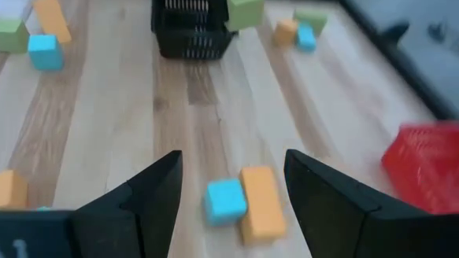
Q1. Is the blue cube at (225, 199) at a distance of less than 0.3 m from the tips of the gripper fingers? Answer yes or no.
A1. yes

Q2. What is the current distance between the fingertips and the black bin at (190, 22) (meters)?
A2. I estimate 0.368 m.

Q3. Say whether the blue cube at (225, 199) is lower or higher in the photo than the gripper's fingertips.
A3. The blue cube at (225, 199) is lower in the photo.

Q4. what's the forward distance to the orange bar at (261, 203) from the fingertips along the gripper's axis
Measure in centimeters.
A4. About 8.6 cm.

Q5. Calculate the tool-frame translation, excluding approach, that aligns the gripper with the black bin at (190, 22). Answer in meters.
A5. To line the gripper up with the black bin at (190, 22) in its own frame, it should move 0.045 m to the left and 0.058 m up.

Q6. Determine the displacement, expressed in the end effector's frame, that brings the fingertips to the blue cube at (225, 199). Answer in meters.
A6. The gripper should go 0.002 m to the right, 0.086 m down and 0.084 m forward.

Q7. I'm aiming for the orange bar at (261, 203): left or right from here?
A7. Confirmed: right.

